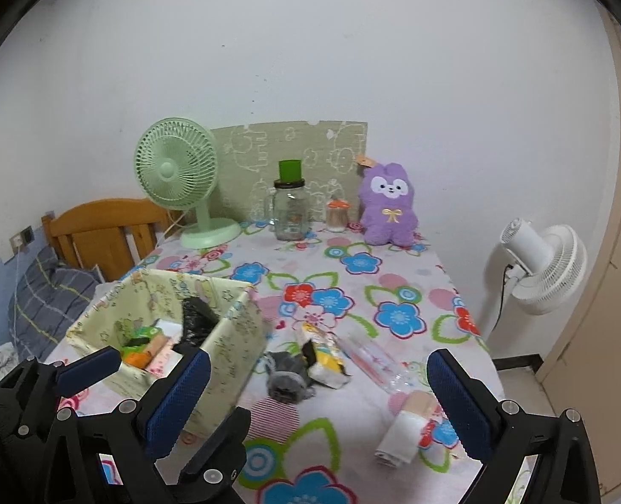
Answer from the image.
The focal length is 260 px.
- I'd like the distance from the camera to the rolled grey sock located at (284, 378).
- 23.8 centimeters
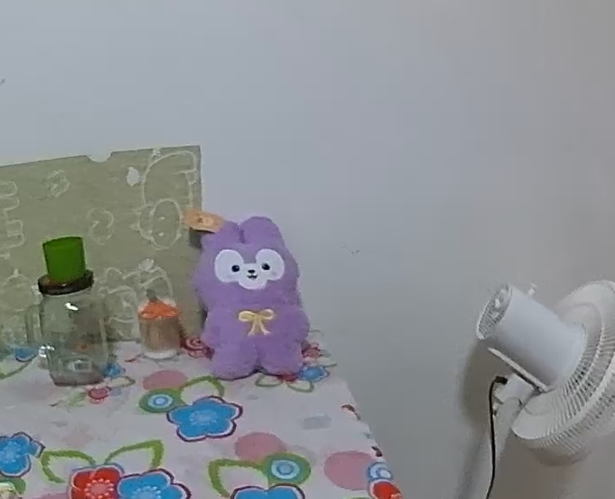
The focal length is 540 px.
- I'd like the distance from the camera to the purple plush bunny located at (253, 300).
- 68.1 centimeters
